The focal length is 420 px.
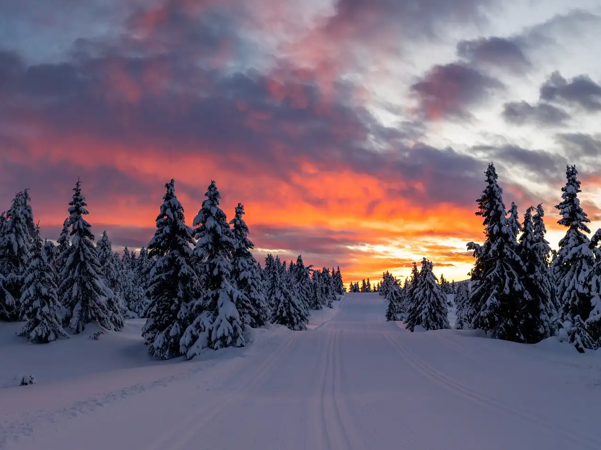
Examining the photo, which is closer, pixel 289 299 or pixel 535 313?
pixel 535 313

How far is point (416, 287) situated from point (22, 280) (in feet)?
149

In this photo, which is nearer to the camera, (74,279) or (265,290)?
(74,279)

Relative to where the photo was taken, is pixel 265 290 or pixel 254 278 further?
pixel 265 290

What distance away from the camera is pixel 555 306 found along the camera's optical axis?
32.9m

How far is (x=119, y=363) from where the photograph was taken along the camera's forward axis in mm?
29744

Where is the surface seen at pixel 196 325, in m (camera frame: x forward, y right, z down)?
(27.95, -6.66, 6.53)

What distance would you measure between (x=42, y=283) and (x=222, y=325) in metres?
16.5

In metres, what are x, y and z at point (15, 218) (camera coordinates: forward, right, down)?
(39.77, -25.50, -0.59)

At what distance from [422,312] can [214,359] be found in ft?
118

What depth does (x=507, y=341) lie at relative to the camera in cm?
2589

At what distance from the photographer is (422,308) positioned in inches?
2083

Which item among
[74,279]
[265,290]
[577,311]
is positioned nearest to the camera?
[577,311]

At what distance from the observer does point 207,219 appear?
29.3 meters

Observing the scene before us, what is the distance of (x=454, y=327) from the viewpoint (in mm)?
68044

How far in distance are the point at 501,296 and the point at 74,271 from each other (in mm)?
33082

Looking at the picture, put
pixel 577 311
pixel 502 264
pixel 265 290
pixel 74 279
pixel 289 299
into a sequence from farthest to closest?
pixel 265 290, pixel 289 299, pixel 74 279, pixel 502 264, pixel 577 311

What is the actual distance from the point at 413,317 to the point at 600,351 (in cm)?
3472

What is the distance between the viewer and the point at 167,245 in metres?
29.5

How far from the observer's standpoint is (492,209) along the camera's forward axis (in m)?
29.7

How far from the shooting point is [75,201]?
35681 mm

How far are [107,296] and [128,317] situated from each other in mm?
39449

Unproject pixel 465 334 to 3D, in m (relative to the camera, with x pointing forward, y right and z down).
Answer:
(32.47, 13.10, 8.68)
